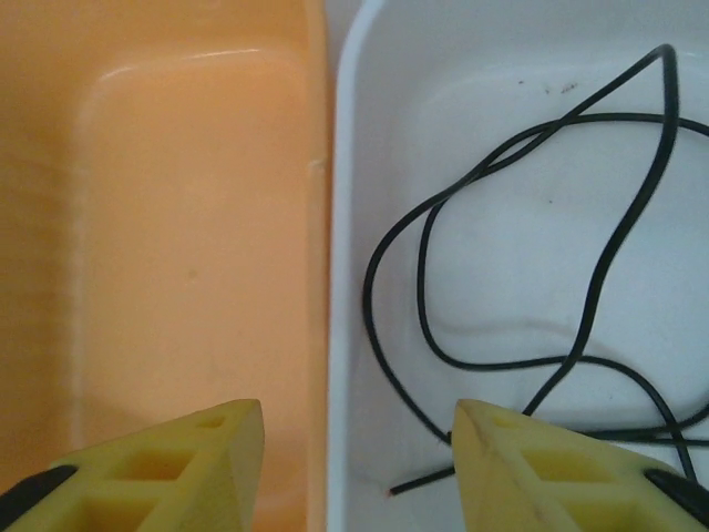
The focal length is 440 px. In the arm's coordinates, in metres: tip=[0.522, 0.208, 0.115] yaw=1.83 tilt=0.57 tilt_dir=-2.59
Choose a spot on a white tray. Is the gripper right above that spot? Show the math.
White tray: at (444, 78)
Spot straight below the gripper: (396, 363)
Offset right in the image ≈ 0.021 m
Offset up in the image ≈ 0.115 m
Image right, in the arm's axes = (cos(yaw), sin(yaw)) = (cos(1.83), sin(1.83)) = (-0.256, 0.967)
Image up, in the arm's axes = (-sin(yaw), cos(yaw)) = (-0.967, -0.256)
Move = offset right * image right + offset up * image up = 0.021 * (-0.256, 0.967) + 0.115 * (-0.967, -0.256) = (-0.117, -0.009) m
Goal = tip + move = (0.522, 0.208) + (-0.117, -0.009) = (0.405, 0.199) m
Distance to move = sqrt((-0.117)^2 + (-0.009)^2) = 0.117 m
Lined up (within 0.02 m)? 0.117 >= 0.02, so no
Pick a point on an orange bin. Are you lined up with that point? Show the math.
Orange bin: at (163, 124)
Spot straight below the gripper: (396, 363)
Offset right in the image ≈ -0.114 m
Offset up in the image ≈ 0.112 m
Image right, in the arm's axes = (cos(yaw), sin(yaw)) = (cos(1.83), sin(1.83)) = (-0.256, 0.967)
Image up, in the arm's axes = (-sin(yaw), cos(yaw)) = (-0.967, -0.256)
Move = offset right * image right + offset up * image up = -0.114 * (-0.256, 0.967) + 0.112 * (-0.967, -0.256) = (-0.079, -0.139) m
Goal = tip + move = (0.522, 0.208) + (-0.079, -0.139) = (0.443, 0.069) m
Distance to move = sqrt((-0.079)^2 + (-0.139)^2) = 0.160 m
Lined up (within 0.02 m)? 0.160 >= 0.02, so no
